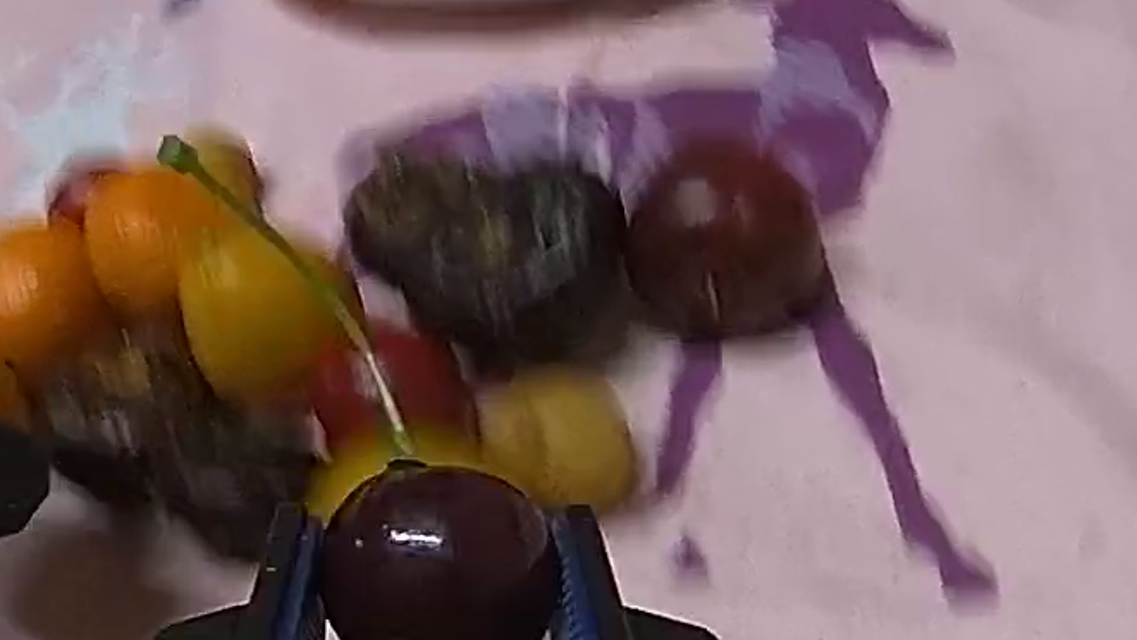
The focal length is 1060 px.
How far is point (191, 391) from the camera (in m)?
0.217
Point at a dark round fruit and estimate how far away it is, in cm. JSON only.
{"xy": [723, 243], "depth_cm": 19.0}
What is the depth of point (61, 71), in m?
0.372
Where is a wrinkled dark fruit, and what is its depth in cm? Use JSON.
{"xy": [503, 267], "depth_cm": 19.7}
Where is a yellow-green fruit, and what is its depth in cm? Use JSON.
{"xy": [551, 430], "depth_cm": 18.0}
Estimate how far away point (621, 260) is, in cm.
20.5
